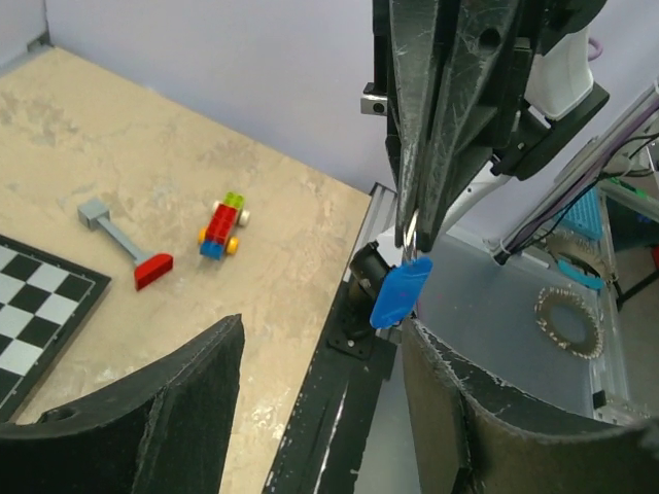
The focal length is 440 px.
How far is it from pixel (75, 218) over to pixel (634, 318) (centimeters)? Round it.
~263 centimeters.
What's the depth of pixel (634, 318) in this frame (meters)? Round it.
~2.30 meters.
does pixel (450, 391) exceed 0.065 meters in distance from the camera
Yes.
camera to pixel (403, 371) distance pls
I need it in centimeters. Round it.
~70 centimeters.
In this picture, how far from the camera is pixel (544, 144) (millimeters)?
~498 millimeters.
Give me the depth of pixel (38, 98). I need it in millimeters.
~810 millimeters.
